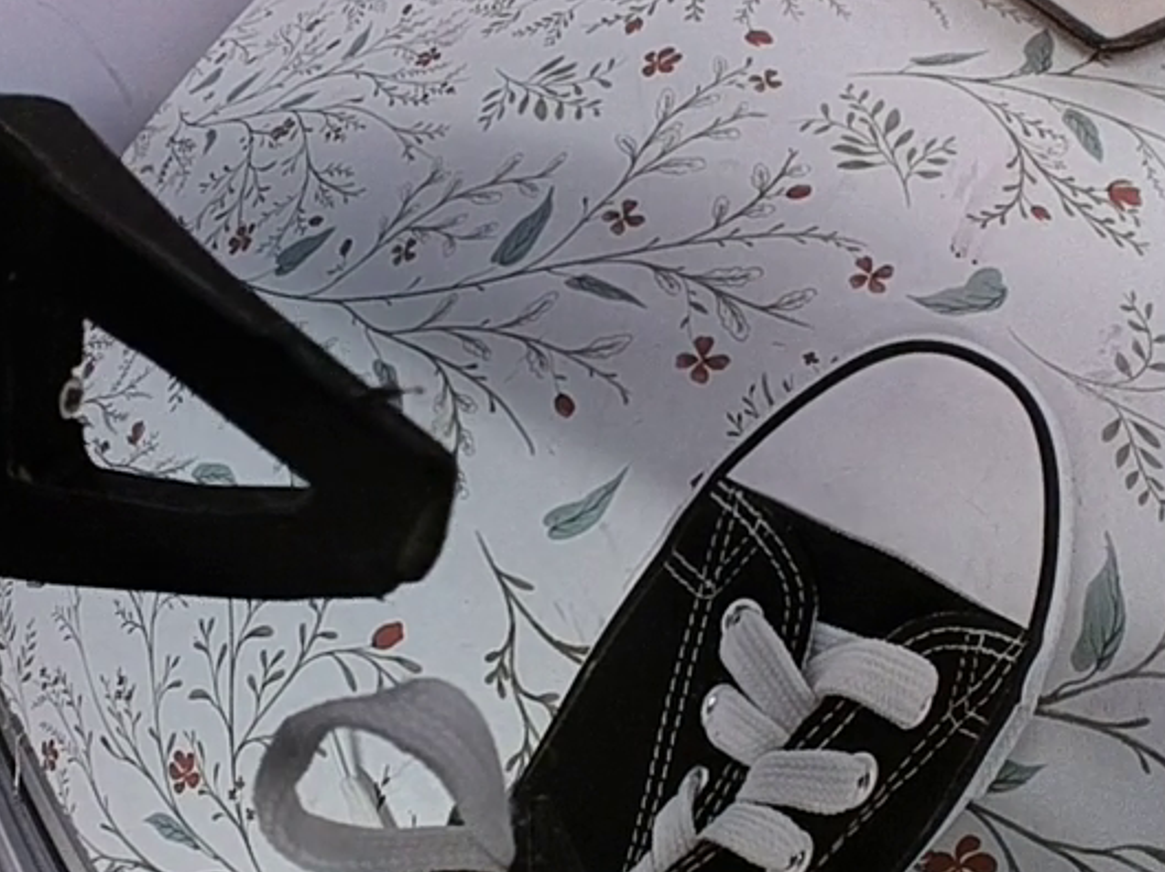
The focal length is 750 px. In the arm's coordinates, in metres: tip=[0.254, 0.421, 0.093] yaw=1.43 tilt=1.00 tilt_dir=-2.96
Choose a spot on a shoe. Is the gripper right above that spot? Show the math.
Shoe: at (818, 668)
Spot straight below the gripper: (621, 816)
Error right in the picture: about 0.042 m
Error up in the picture: about 0.022 m
Picture right, in the arm's axes = (cos(yaw), sin(yaw)) = (cos(1.43), sin(1.43)) = (0.140, 0.990)
Picture up, in the arm's axes = (-sin(yaw), cos(yaw)) = (-0.990, 0.140)
Move = error right * picture right + error up * picture up = 0.042 * (0.140, 0.990) + 0.022 * (-0.990, 0.140) = (-0.016, 0.045) m
Goal = tip + move = (0.254, 0.421) + (-0.016, 0.045) = (0.238, 0.466) m
Distance to move = sqrt((-0.016)^2 + 0.045^2) = 0.048 m
Lined up (within 0.02 m)? 0.048 >= 0.02, so no
